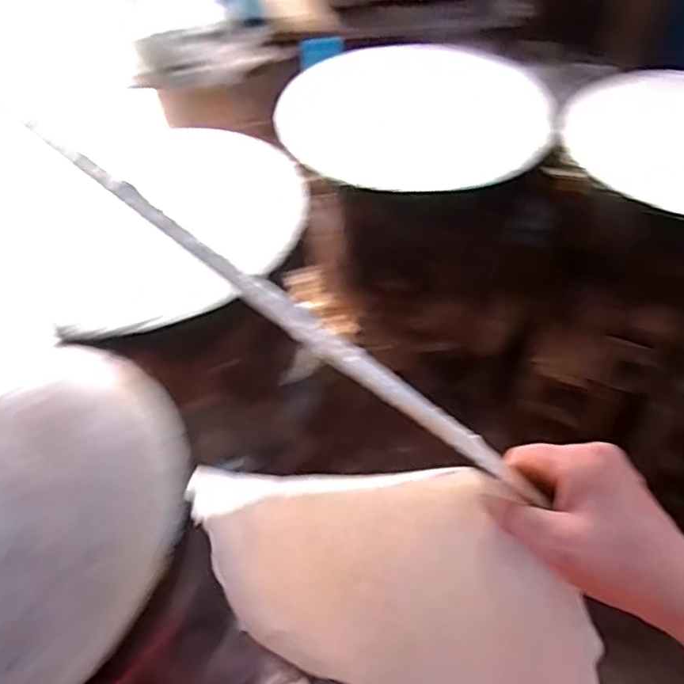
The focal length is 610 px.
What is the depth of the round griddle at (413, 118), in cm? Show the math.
Edge pixels: (272, 118), (553, 118)
True size ≈ 42.2 cm
Apparent size = 553 − 272 = 281 px
Distance from the camera = focal length × true size ÷ apparent size = 610 × 42.2 ÷ 281 = 91.6 cm
